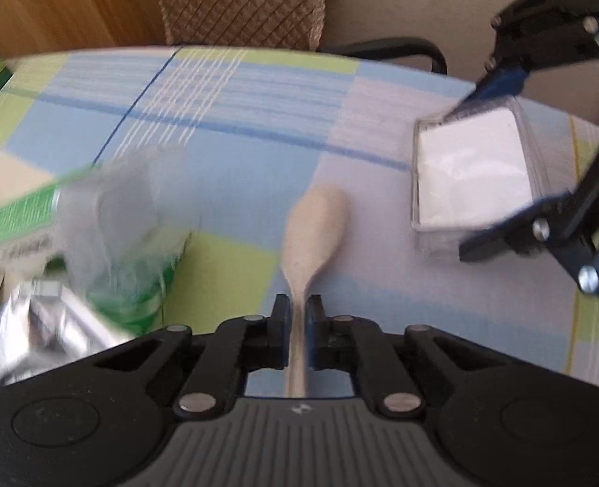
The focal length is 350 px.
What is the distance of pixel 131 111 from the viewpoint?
9.94 inches

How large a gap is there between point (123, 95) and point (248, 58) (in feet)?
0.387

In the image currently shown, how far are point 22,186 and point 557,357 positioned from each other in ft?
1.353

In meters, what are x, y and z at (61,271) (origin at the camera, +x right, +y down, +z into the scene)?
(-0.162, 0.022, 0.199)

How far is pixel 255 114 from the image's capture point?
230 millimetres

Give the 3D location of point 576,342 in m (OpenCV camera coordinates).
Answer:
(0.150, 0.058, 0.141)

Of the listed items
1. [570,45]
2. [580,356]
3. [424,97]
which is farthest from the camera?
[424,97]

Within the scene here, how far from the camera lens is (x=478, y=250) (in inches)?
5.35

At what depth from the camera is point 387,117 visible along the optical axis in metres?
0.214

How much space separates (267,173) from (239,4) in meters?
0.609

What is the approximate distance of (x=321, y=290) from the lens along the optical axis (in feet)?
0.577

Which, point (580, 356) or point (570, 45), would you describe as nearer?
point (570, 45)

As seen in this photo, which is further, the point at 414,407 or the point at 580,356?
the point at 580,356

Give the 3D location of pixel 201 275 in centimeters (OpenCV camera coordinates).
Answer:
(-5.4, 1.8, 18.8)

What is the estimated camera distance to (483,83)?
0.478 ft

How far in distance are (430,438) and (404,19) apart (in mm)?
780

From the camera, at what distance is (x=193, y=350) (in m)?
0.088

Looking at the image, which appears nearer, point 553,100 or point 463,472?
point 463,472

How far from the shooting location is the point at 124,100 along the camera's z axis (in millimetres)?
259

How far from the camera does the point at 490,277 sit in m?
0.164

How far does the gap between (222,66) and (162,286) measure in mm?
196

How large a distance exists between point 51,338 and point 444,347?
0.187 metres

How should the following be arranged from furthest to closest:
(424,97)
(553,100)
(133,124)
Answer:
1. (553,100)
2. (133,124)
3. (424,97)
